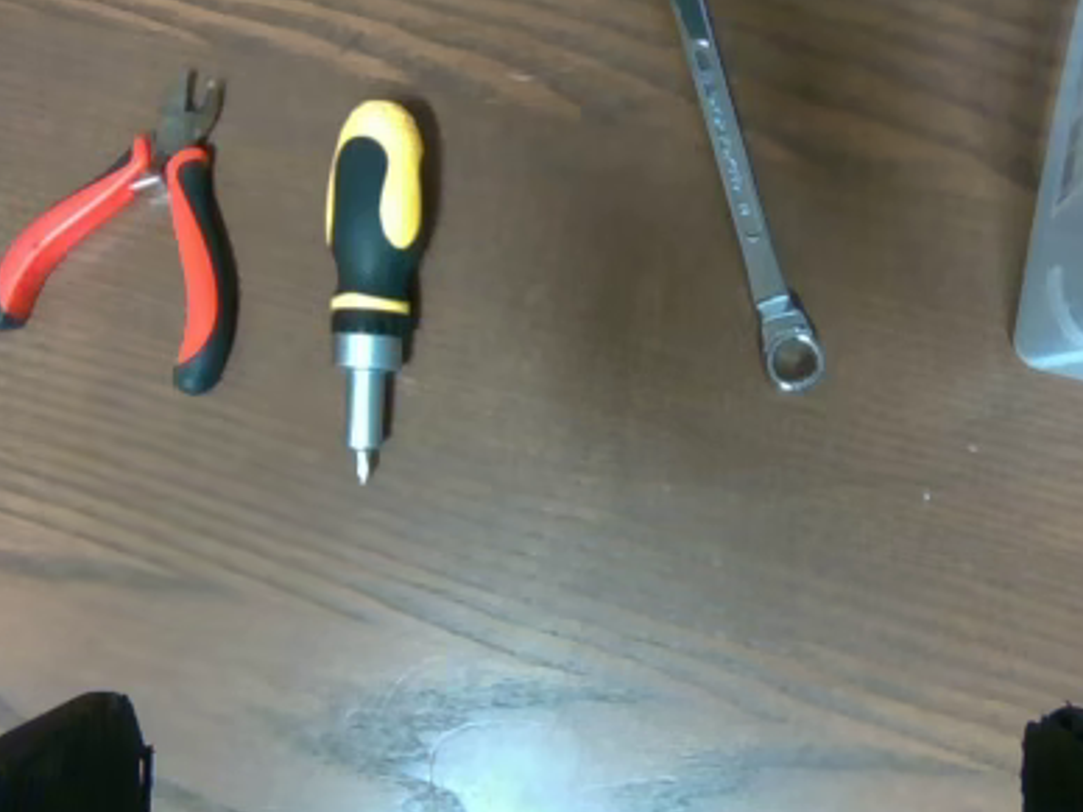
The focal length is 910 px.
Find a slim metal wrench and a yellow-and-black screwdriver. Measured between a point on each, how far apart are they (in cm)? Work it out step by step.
Slim metal wrench: at (794, 358), depth ≈ 29.4 cm
Yellow-and-black screwdriver: at (372, 191), depth ≈ 27.9 cm
Difference across the image ≈ 14.2 cm
Depth difference = 29.4 - 27.9 = 1.5 cm
Distance = √(difference across the image² + depth difference²) = √(14.2² + 1.5²) = 14.3 cm
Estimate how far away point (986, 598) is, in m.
0.286
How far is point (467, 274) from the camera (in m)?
0.303
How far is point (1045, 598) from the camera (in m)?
0.285
